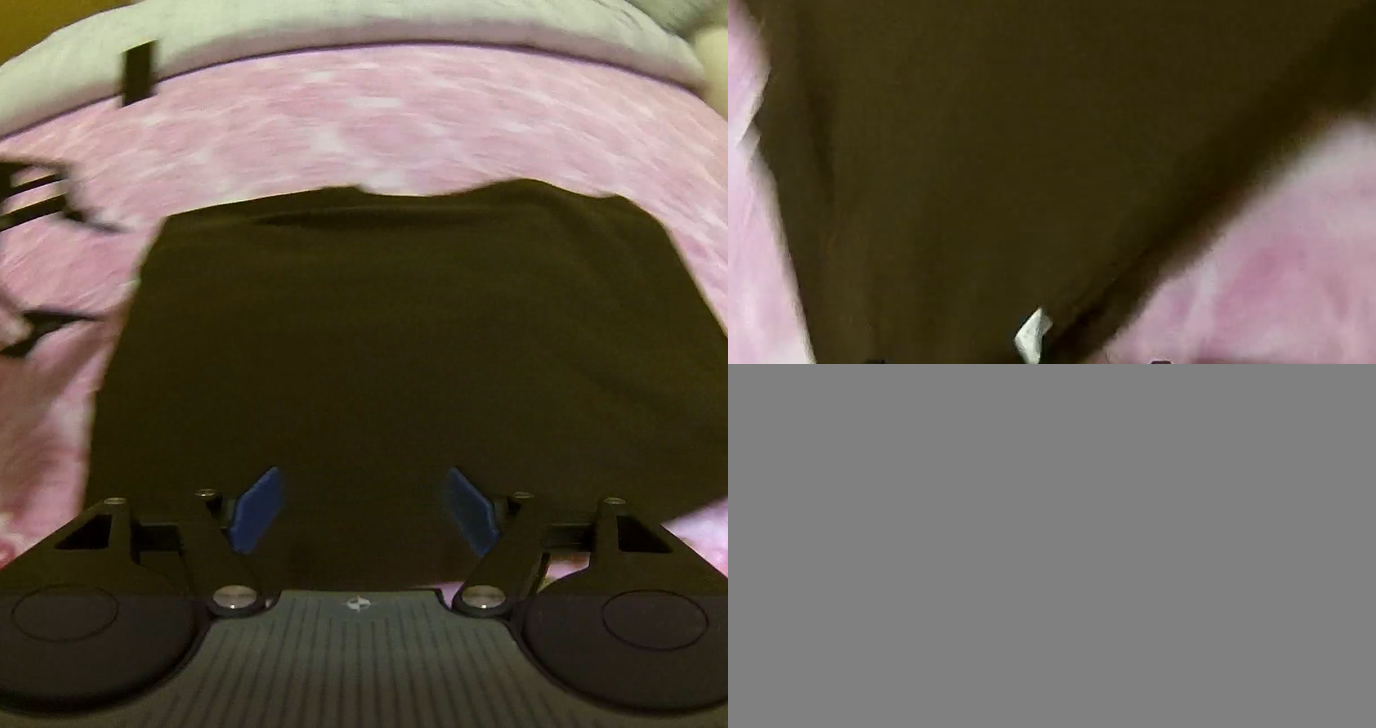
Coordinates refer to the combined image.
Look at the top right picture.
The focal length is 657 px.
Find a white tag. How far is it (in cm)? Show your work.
Pixel: (1031, 337)
Opposite edges: (1023, 362), (1040, 308)
Size in the image = sqrt((1040 - 1023)^2 + (362 - 308)^2) = 57 px
True size ≈ 1.6 cm
Depth = focal length * true size / size in the image = 657 * 1.6 / 57 = 18.4 cm
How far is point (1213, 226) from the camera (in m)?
0.16
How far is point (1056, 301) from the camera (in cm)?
17.8
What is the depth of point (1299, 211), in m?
0.15
